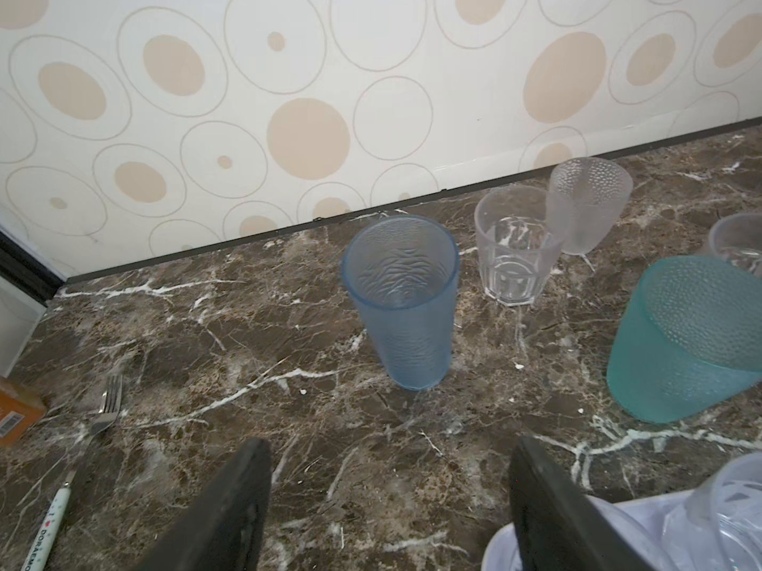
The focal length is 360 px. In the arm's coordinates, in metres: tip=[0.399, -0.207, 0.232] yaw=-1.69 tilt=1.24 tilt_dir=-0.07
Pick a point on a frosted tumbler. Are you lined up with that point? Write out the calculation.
Frosted tumbler: pixel (708, 330)
Where the gripper would land if lowered vertically: (427, 566)
Gap right in the image ~ 0.181 m
Gap up in the image ~ 0.087 m
Image right, in the arm's axes = (cos(yaw), sin(yaw)) = (cos(-1.69), sin(-1.69)) = (-0.119, -0.993)
Image up, in the arm's axes = (-sin(yaw), cos(yaw)) = (0.993, -0.119)
Move = gap right * image right + gap up * image up = 0.181 * (-0.119, -0.993) + 0.087 * (0.993, -0.119) = (0.065, -0.190) m
Goal = tip + move = (0.399, -0.207) + (0.065, -0.190) = (0.464, -0.397) m
Distance to move = sqrt(0.065**2 + (-0.190)**2) = 0.201 m
Lined up (within 0.02 m)? 0.201 >= 0.02, so no
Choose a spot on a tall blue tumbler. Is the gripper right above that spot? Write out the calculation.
Tall blue tumbler: pixel (400, 261)
Where the gripper would land if lowered vertically: (427, 566)
Gap right in the image ~ -0.001 m
Gap up in the image ~ 0.171 m
Image right, in the arm's axes = (cos(yaw), sin(yaw)) = (cos(-1.69), sin(-1.69)) = (-0.119, -0.993)
Image up, in the arm's axes = (-sin(yaw), cos(yaw)) = (0.993, -0.119)
Move = gap right * image right + gap up * image up = -0.001 * (-0.119, -0.993) + 0.171 * (0.993, -0.119) = (0.170, -0.019) m
Goal = tip + move = (0.399, -0.207) + (0.170, -0.019) = (0.569, -0.226) m
Distance to move = sqrt(0.170**2 + (-0.019)**2) = 0.171 m
Lined up (within 0.02 m)? 0.171 >= 0.02, so no
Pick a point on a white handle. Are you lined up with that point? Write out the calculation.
White handle: pixel (49, 527)
Where the gripper would land if lowered vertically: (427, 566)
Gap right in the image ~ -0.310 m
Gap up in the image ~ 0.029 m
Image right, in the arm's axes = (cos(yaw), sin(yaw)) = (cos(-1.69), sin(-1.69)) = (-0.119, -0.993)
Image up, in the arm's axes = (-sin(yaw), cos(yaw)) = (0.993, -0.119)
Move = gap right * image right + gap up * image up = -0.310 * (-0.119, -0.993) + 0.029 * (0.993, -0.119) = (0.066, 0.304) m
Goal = tip + move = (0.399, -0.207) + (0.066, 0.304) = (0.465, 0.097) m
Distance to move = sqrt(0.066**2 + 0.304**2) = 0.311 m
Lined up (within 0.02 m)? 0.311 >= 0.02, so no
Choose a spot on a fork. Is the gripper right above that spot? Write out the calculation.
Fork: pixel (106, 416)
Where the gripper would land if lowered vertically: (427, 566)
Gap right in the image ~ -0.317 m
Gap up in the image ~ 0.119 m
Image right, in the arm's axes = (cos(yaw), sin(yaw)) = (cos(-1.69), sin(-1.69)) = (-0.119, -0.993)
Image up, in the arm's axes = (-sin(yaw), cos(yaw)) = (0.993, -0.119)
Move = gap right * image right + gap up * image up = -0.317 * (-0.119, -0.993) + 0.119 * (0.993, -0.119) = (0.156, 0.301) m
Goal = tip + move = (0.399, -0.207) + (0.156, 0.301) = (0.555, 0.094) m
Distance to move = sqrt(0.156**2 + 0.301**2) = 0.339 m
Lined up (within 0.02 m)? 0.339 >= 0.02, so no
